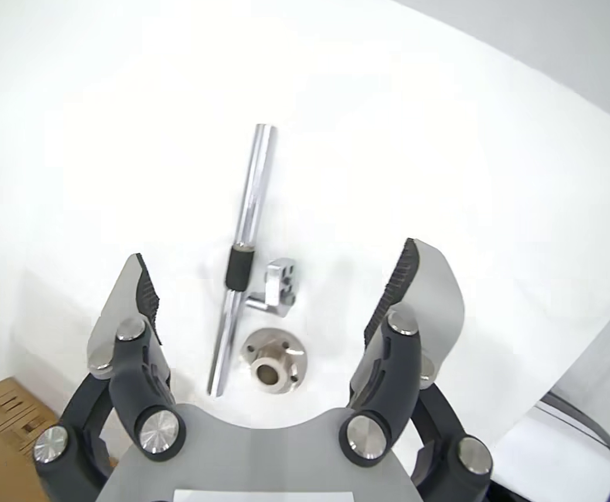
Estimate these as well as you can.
The scene depth at the surface at (460,203) is 190 mm.
Comparing how far the surface at (97,314) and the round flanged hub at (271,362) are from the camera, the nearer is the round flanged hub at (271,362).
The picture puts the polished steel rod at (251,222) at a depth of 198 mm.
The distance between the lens and the small angled bracket at (280,284) is 193 mm.
Along the camera's viewing axis, the surface at (568,155) is 175 mm out.
The surface at (505,344) sits 206 mm from the camera.
The camera sees the surface at (176,292) at a depth of 232 mm.
